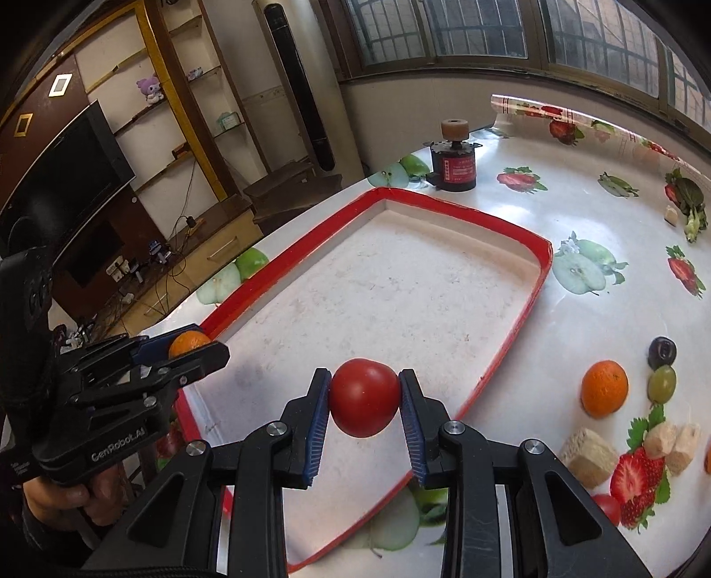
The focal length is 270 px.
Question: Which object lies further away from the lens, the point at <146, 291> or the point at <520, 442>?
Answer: the point at <146, 291>

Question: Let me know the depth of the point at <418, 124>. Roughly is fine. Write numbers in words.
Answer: one hundred thirty-eight centimetres

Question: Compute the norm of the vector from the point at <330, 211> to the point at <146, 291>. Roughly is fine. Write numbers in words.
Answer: one hundred fifty-nine centimetres

